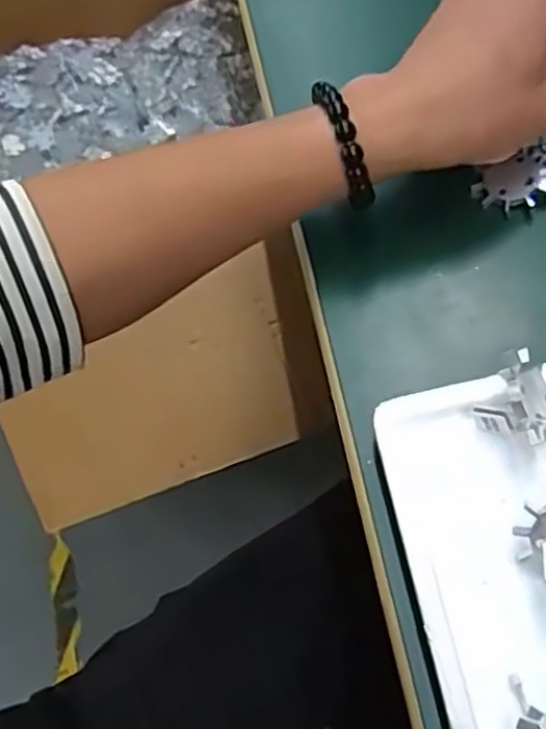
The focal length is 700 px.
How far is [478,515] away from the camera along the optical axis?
0.924 feet

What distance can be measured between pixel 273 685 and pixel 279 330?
29.9 centimetres

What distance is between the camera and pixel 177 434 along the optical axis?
25.45 inches

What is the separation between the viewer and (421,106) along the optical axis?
0.312 m

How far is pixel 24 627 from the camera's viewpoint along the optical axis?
41.27 inches

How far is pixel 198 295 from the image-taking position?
2.061 ft

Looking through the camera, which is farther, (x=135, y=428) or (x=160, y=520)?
(x=160, y=520)

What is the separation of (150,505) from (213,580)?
55.0cm

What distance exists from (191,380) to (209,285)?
86 mm

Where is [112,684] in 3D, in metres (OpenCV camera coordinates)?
(-0.113, 0.230, 0.509)

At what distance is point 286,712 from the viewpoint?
503mm

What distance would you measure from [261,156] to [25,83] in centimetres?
72.4

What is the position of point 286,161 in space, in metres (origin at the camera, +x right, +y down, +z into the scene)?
(0.007, -0.088, 0.316)

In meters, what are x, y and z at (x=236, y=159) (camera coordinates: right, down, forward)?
(-0.015, -0.089, 0.320)

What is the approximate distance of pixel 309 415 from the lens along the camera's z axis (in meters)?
0.650

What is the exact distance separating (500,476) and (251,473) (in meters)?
0.805

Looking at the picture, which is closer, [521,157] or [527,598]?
[527,598]

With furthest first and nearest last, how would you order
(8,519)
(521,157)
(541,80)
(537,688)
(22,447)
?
(8,519)
(22,447)
(521,157)
(541,80)
(537,688)

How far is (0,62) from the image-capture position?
93.9 cm

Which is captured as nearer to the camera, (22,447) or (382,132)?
(382,132)

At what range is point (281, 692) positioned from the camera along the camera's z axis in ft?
1.673

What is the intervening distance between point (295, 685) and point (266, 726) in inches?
1.34

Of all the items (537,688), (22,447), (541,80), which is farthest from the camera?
(22,447)
